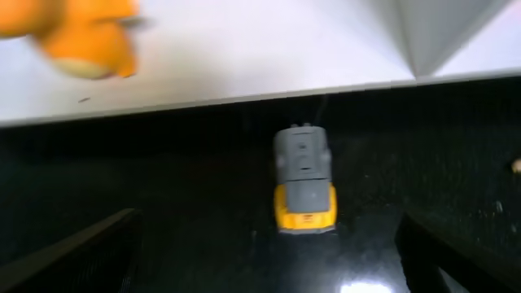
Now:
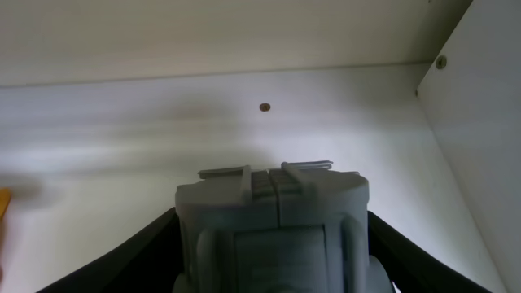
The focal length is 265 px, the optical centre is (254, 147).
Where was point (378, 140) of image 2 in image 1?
out of view
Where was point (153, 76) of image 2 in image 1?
out of view
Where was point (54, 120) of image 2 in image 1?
out of view
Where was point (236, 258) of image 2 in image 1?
moved
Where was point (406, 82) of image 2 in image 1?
out of view
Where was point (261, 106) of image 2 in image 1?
out of view
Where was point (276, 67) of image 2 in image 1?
out of view
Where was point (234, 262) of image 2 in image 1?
moved
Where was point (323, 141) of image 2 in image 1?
out of view
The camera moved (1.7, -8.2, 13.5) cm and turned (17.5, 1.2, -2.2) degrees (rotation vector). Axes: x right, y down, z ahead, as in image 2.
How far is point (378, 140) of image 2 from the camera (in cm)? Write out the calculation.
In image 1: out of view, so can't triangulate
Estimated depth ≈ 16.5 cm
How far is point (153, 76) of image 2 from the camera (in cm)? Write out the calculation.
In image 1: out of view, so can't triangulate
Estimated depth ≈ 20.1 cm
